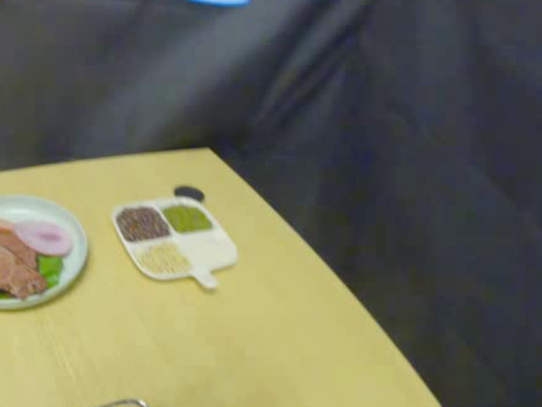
measured depth of point (352, 16) ... 802 mm.
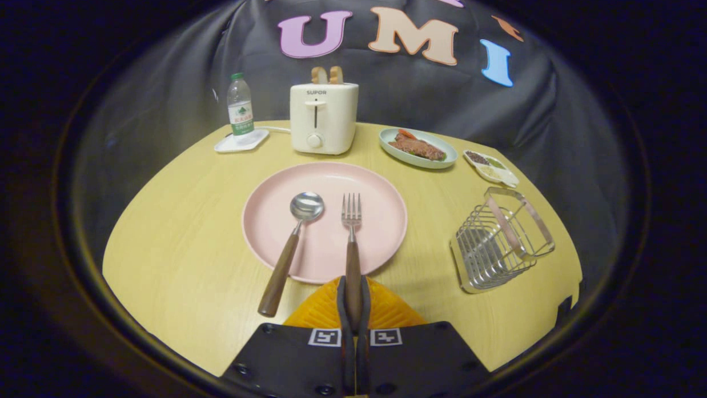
measured depth of the spoon at (292, 243) ... 172 mm.
